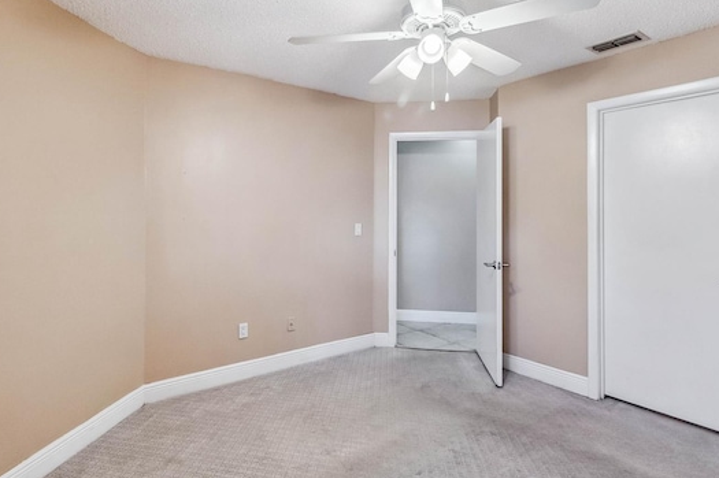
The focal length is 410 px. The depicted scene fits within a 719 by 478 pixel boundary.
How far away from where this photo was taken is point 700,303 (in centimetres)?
246

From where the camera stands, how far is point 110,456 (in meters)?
2.12

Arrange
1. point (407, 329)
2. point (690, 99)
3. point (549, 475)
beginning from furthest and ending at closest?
point (407, 329)
point (690, 99)
point (549, 475)

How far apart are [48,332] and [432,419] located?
215 cm

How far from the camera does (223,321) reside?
9.99 ft

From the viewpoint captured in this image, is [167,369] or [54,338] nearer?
[54,338]

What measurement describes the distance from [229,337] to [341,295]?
41.7 inches

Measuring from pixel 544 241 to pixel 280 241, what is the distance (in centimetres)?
206

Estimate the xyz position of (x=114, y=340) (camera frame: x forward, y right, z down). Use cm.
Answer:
(243, -147, 60)

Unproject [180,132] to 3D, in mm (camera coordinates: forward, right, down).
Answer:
(2794, -1246, -743)

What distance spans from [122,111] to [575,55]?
292 centimetres

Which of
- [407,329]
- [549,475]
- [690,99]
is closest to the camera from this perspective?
[549,475]

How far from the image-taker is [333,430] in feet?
7.85

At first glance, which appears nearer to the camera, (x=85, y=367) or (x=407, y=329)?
(x=85, y=367)

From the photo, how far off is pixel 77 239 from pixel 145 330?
84 cm

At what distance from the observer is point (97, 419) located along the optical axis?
2.30 meters

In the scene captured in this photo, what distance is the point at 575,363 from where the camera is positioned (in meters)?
2.97

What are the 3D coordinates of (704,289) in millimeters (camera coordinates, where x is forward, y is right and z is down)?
(2436, 2015, 294)

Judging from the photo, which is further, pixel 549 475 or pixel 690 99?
pixel 690 99

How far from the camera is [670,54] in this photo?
246 cm

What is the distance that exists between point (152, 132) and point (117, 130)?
0.29 metres

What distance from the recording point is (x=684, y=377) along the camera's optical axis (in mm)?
2537

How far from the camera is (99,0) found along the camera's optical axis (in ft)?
6.39
